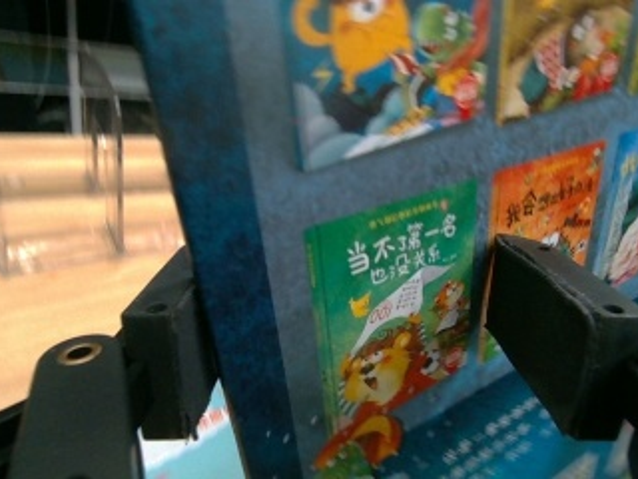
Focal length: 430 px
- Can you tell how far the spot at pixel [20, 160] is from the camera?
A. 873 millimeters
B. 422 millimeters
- B
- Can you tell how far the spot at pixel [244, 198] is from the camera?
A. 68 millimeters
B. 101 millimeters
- A
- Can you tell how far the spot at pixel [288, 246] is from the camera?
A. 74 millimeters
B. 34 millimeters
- A
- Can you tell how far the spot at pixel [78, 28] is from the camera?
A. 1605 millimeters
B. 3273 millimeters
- A
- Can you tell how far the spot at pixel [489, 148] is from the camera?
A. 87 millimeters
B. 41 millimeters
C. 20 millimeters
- A
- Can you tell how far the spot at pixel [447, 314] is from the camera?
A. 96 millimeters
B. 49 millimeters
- A
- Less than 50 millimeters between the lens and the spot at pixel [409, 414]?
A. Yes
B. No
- B
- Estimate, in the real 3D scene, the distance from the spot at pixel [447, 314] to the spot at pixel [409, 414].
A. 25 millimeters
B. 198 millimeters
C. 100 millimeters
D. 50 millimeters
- A
